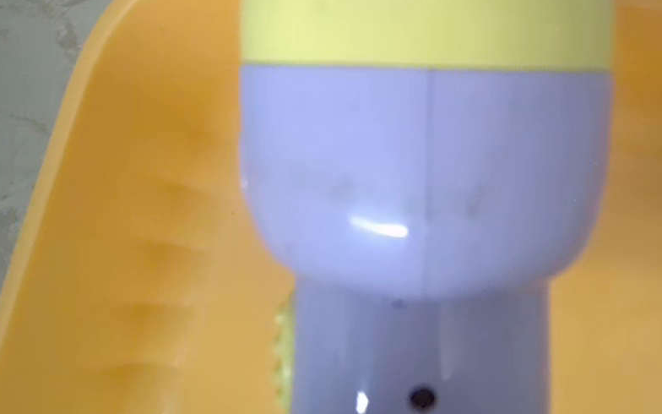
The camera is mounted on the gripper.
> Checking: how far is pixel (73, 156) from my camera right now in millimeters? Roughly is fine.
210
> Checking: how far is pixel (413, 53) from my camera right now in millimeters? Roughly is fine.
62
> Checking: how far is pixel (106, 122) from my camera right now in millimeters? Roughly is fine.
216
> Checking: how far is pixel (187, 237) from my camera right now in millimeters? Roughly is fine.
254
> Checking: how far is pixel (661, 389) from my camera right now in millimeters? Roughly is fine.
174
